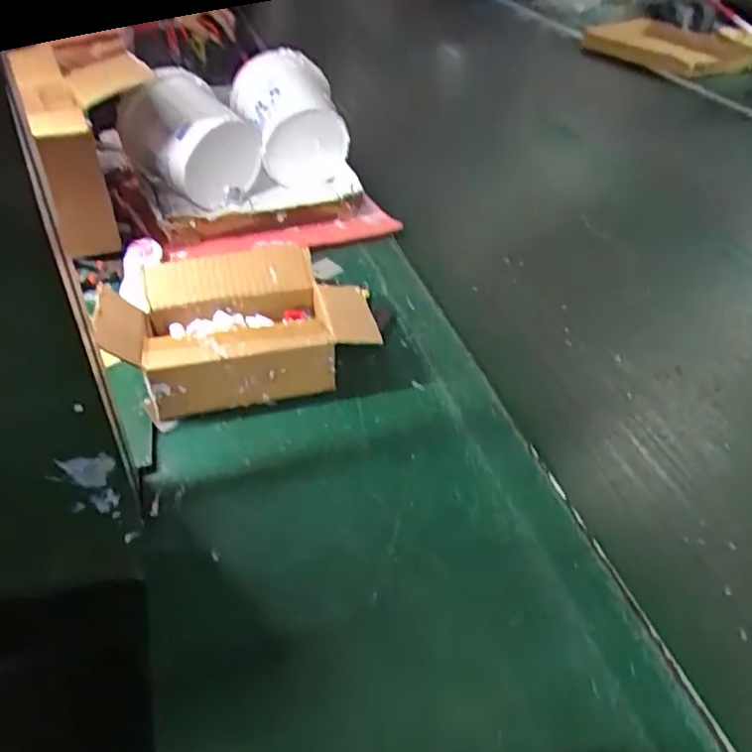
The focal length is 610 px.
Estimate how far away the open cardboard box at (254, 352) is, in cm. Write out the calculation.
Edge pixels: (97, 345), (365, 292)
Physical size ≈ 23.3 cm
Apparent size = √((365 − 97)² + (345 − 292)²) = 273 px
Depth = focal length × physical size / apparent size = 610 × 23.3 / 273 = 52.1 cm
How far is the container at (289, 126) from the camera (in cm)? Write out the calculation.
Edge pixels: (258, 54), (328, 180)
Physical size ≈ 17.7 cm
Apparent size = √((328 − 258)² + (180 − 54)²) = 144 px
Depth = focal length × physical size / apparent size = 610 × 17.7 / 144 = 75.0 cm
